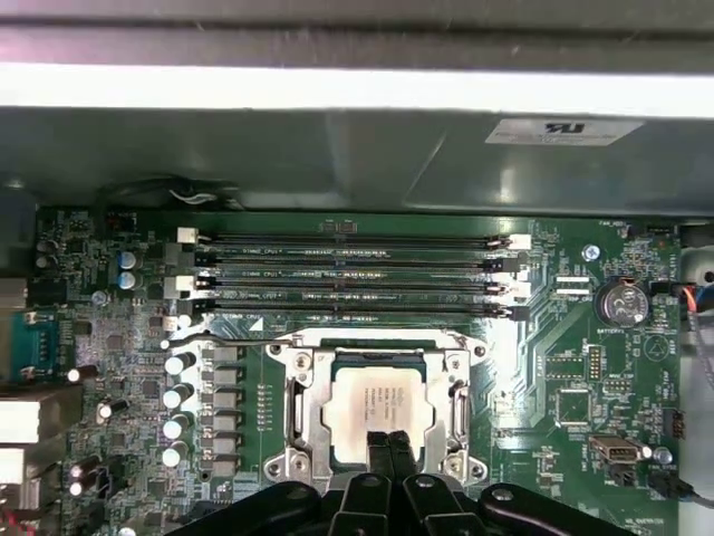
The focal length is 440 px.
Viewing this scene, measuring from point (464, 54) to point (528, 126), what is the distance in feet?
0.156

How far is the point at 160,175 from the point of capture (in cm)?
16.2

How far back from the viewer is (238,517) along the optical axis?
0.093 meters

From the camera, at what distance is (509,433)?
20.5 cm

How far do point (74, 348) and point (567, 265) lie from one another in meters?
0.233

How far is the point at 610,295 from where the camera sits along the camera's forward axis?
0.201 metres

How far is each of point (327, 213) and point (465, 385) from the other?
3.94 inches

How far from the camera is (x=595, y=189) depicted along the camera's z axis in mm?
161

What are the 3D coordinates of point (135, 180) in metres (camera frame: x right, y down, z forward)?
(-0.081, -0.035, 0.163)

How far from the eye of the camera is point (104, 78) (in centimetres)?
5.8

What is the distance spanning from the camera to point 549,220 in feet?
0.678

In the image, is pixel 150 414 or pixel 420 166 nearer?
pixel 420 166

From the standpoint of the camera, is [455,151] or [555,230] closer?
[455,151]

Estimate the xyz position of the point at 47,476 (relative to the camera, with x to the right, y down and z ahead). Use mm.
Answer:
(-136, 89, 192)

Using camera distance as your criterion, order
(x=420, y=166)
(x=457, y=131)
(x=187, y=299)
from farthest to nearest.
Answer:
1. (x=187, y=299)
2. (x=420, y=166)
3. (x=457, y=131)

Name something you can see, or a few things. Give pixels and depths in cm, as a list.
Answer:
- cpu cover [299, 415]: 19.8 cm
- green motherboard [557, 367]: 20.5 cm

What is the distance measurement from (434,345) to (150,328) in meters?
0.131

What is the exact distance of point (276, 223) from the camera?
204 millimetres
